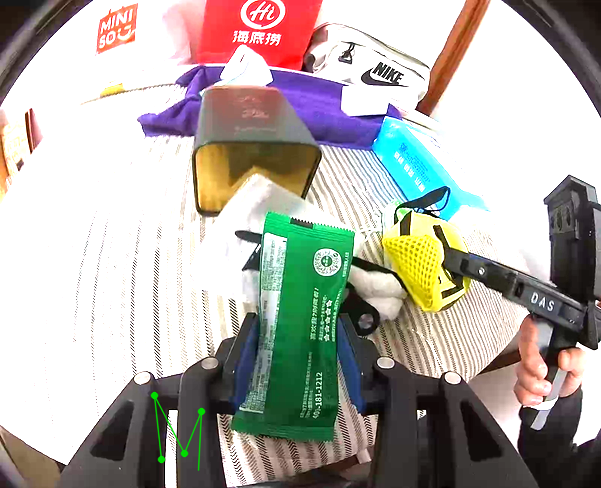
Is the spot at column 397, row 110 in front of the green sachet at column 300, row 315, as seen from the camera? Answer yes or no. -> no
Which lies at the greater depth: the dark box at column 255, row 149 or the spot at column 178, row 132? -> the spot at column 178, row 132
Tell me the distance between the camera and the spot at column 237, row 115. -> 12.8cm
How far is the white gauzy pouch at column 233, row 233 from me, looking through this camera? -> 14.6cm
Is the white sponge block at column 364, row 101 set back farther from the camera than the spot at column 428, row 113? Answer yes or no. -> no
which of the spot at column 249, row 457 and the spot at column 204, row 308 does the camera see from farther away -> the spot at column 204, row 308
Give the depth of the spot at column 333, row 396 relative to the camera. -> 10.2cm
